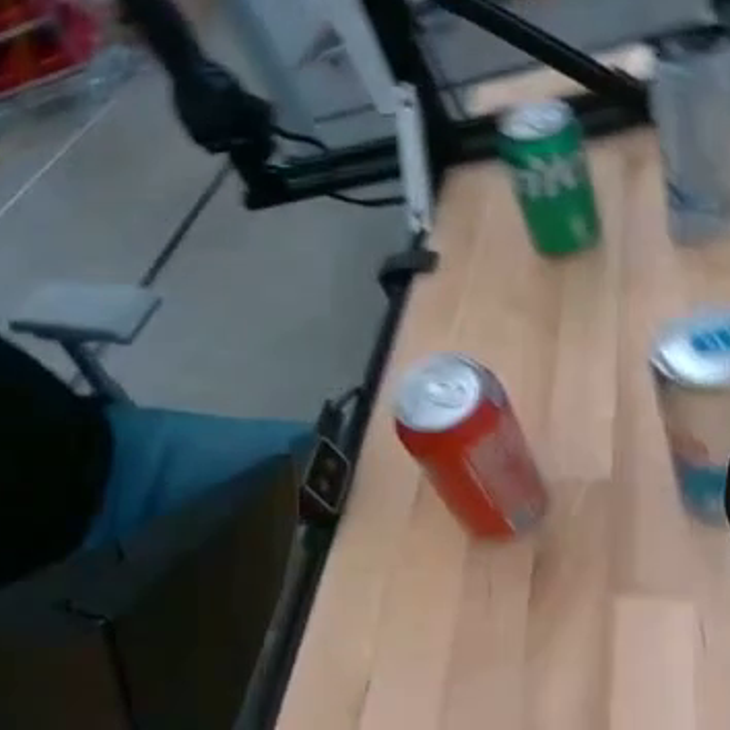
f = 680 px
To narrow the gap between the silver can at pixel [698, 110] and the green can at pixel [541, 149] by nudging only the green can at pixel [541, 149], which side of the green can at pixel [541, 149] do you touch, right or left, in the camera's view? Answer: Left.
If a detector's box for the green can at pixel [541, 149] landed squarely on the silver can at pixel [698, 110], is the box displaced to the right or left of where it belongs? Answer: Right.
